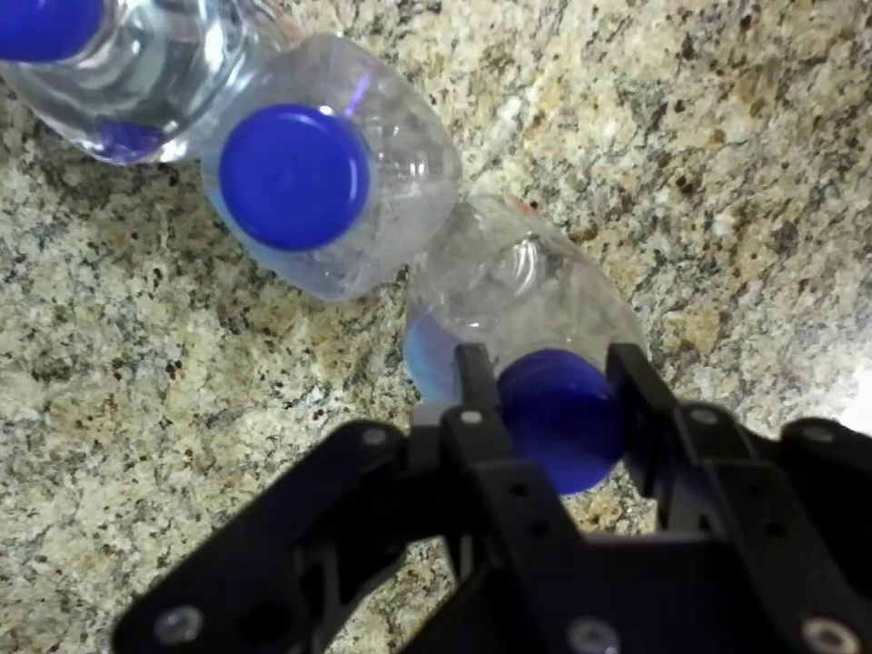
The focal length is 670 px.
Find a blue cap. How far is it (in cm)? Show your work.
Location: (293, 164)
Edge pixels: (218, 170), (368, 185)
Size in pixels = √((368 − 218)² + (185 − 170)²) = 151 px
Real size ≈ 3.0 cm
Distance = focal length × real size ÷ size in pixels = 670 × 3.0 ÷ 151 = 13.3 cm
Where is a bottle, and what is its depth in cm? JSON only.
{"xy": [330, 160], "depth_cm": 13.3}
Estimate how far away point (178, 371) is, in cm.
33.4
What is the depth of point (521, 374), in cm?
14.8
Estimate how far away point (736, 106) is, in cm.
29.9
